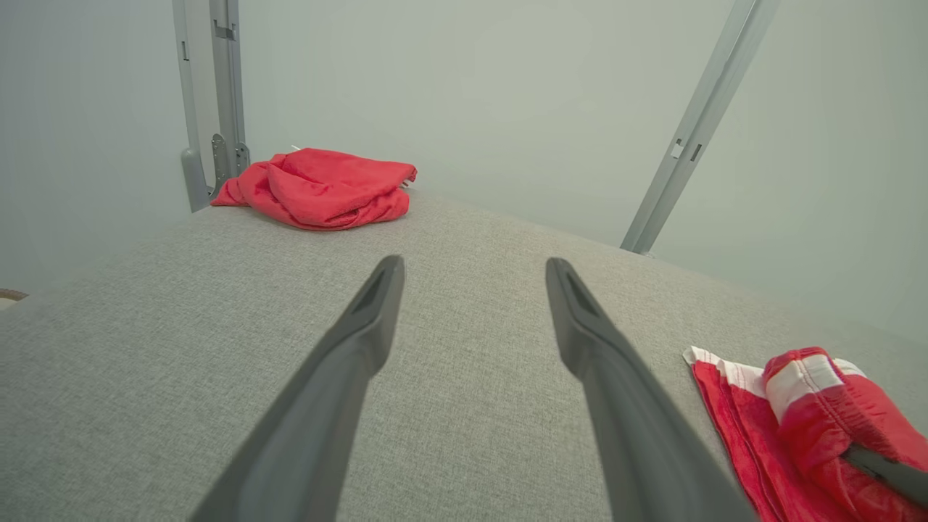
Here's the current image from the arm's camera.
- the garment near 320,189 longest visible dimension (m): 0.187
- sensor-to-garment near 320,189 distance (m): 0.378
